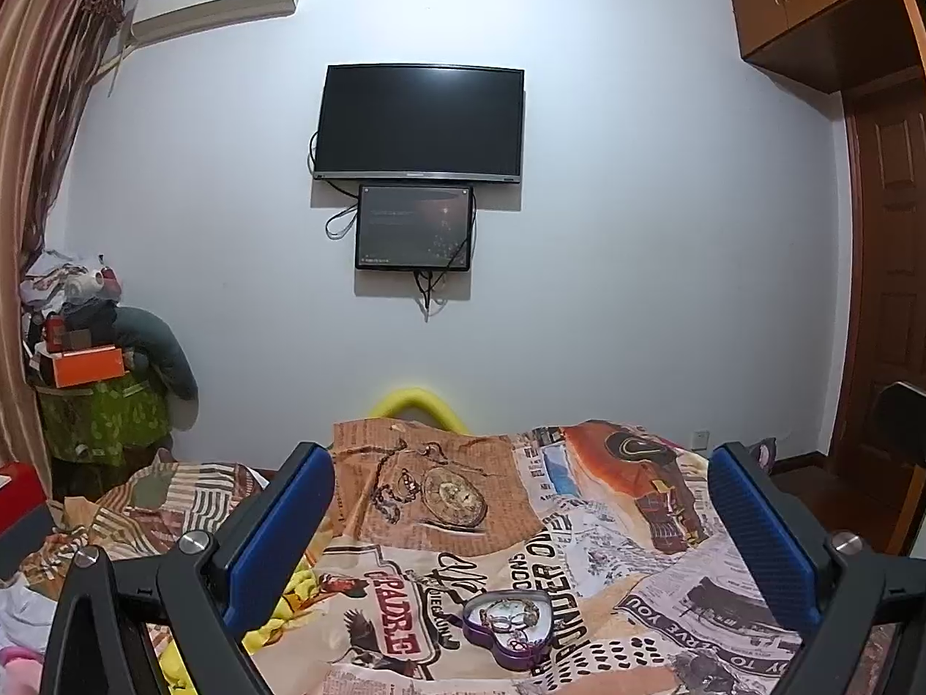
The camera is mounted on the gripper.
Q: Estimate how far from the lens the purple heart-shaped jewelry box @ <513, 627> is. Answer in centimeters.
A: 39.2 cm.
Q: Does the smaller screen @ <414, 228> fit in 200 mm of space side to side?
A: No.
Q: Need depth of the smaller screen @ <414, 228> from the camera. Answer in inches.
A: 57.5 in.
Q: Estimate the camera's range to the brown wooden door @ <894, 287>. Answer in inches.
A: 61.1 in.
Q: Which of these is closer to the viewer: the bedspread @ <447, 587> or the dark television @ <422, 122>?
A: The bedspread.
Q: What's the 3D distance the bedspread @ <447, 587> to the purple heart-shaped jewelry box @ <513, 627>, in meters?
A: 0.128 m.
